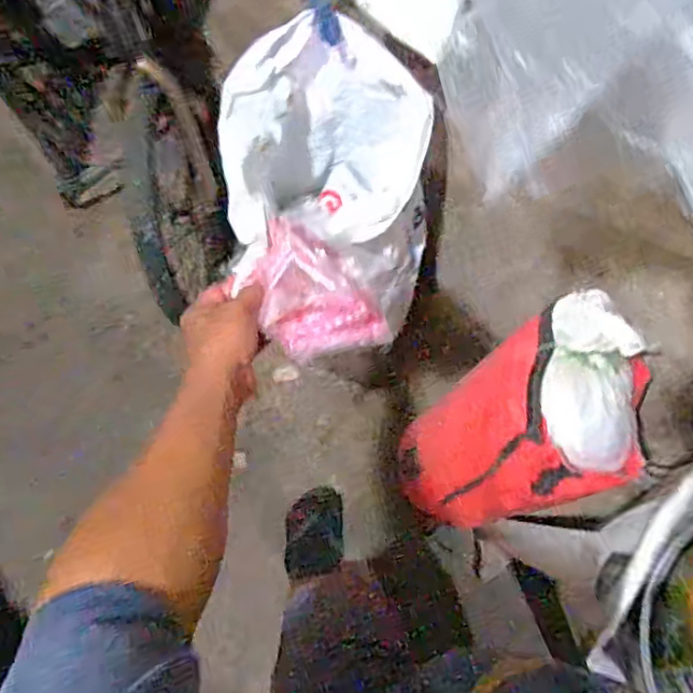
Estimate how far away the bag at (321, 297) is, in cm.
54.7
